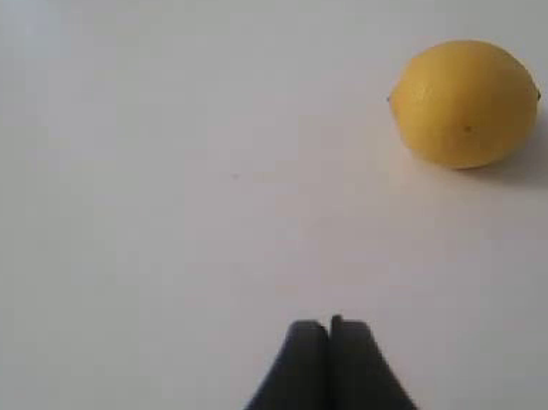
(1) Give the pixel coordinates of the lemon. Format: JSON
Solution: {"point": [464, 102]}
